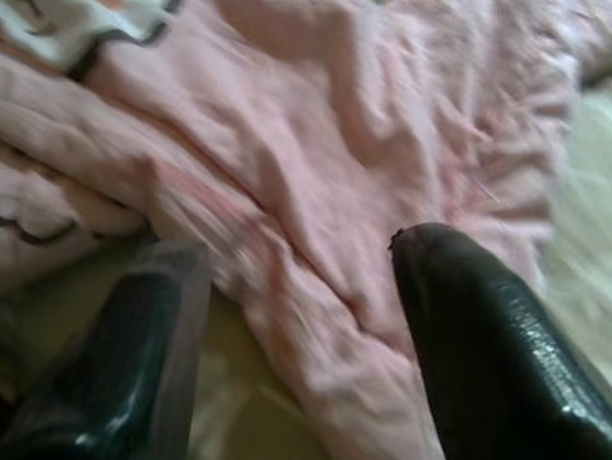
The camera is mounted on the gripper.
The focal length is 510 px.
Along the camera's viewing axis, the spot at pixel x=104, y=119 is 249 mm out.
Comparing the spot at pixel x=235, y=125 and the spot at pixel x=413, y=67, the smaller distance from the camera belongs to the spot at pixel x=235, y=125.
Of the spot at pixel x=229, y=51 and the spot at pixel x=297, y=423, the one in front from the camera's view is the spot at pixel x=297, y=423.
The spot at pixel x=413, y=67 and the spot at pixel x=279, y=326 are 173 mm apart.
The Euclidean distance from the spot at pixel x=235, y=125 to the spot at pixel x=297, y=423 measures 147 mm.
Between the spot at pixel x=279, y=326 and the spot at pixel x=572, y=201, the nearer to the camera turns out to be the spot at pixel x=279, y=326.
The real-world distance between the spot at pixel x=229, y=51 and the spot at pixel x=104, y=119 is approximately 84 mm.
